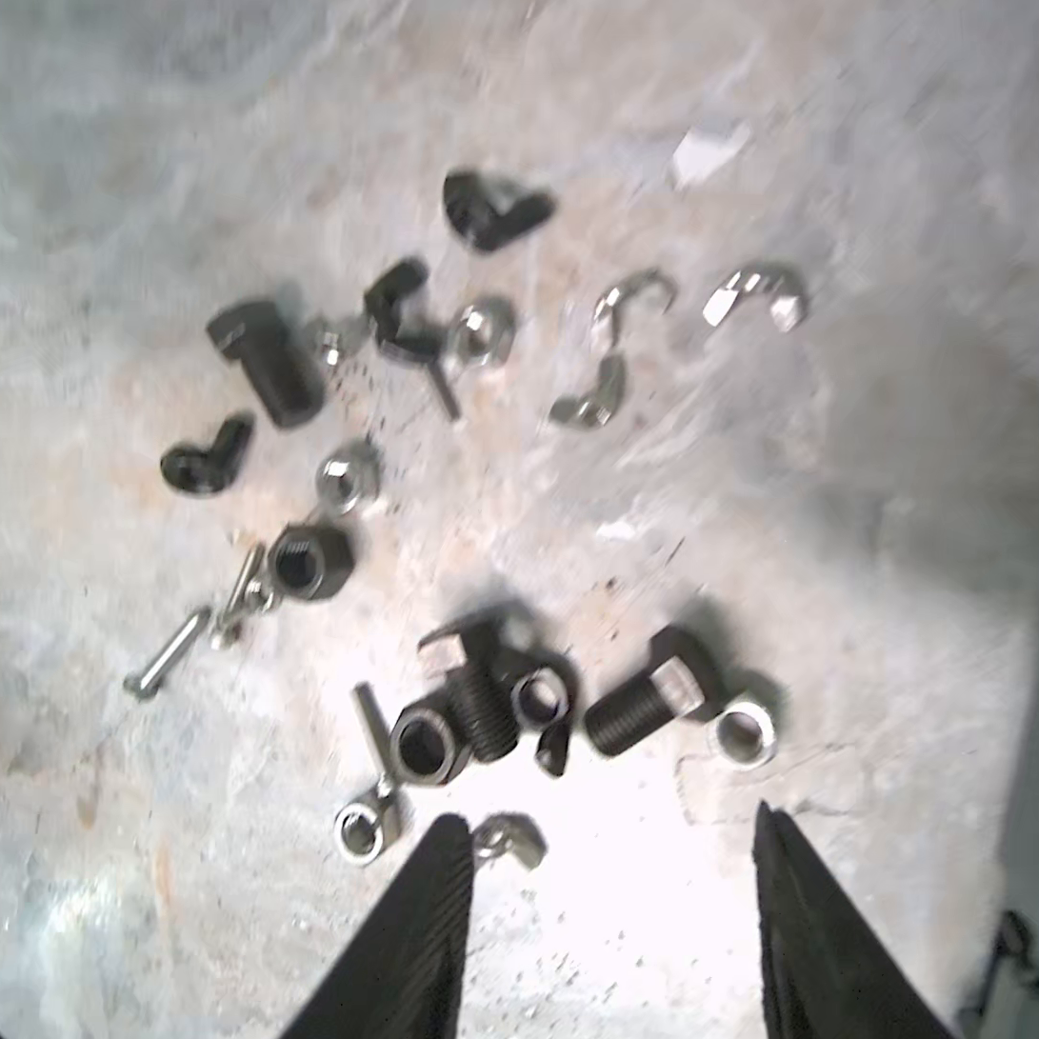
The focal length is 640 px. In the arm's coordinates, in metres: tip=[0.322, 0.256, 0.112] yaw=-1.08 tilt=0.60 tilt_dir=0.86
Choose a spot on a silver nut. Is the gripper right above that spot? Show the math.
Silver nut: at (743, 734)
Where the gripper would land: (670, 705)
Offset right in the picture ≈ 0.020 m
Offset up in the picture ≈ -0.009 m
Picture right, in the arm's axes = (cos(yaw), sin(yaw)) = (cos(-1.08), sin(-1.08)) = (0.471, -0.882)
Picture up, in the arm's axes = (-sin(yaw), cos(yaw)) = (0.882, 0.471)
Move = offset right × picture right + offset up × picture up = 0.020 × (0.471, -0.882) + (-0.009) × (0.882, 0.471) = (0.001, -0.022) m
Goal = tip + move = (0.322, 0.256) + (0.001, -0.022) = (0.323, 0.234) m
Length of the move = √(0.001² + (-0.022)²) = 0.022 m
Lined up (within 0.02 m)? 0.022 ≥ 0.02, so no
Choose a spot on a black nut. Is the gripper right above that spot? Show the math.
Black nut: at (310, 551)
Where the gripper would land: (670, 705)
Offset right in the picture ≈ -0.124 m
Offset up in the picture ≈ 0.039 m
Picture right, in the arm's axes = (cos(yaw), sin(yaw)) = (cos(-1.08), sin(-1.08)) = (0.471, -0.882)
Picture up, in the arm's axes = (-sin(yaw), cos(yaw)) = (0.882, 0.471)
Move = offset right × picture right + offset up × picture up = -0.124 × (0.471, -0.882) + 0.039 × (0.882, 0.471) = (-0.024, 0.128) m
Goal = tip + move = (0.322, 0.256) + (-0.024, 0.128) = (0.298, 0.384) m
Length of the move = √((-0.024)² + 0.128²) = 0.130 m
Lined up (within 0.02 m)? 0.130 ≥ 0.02, so no
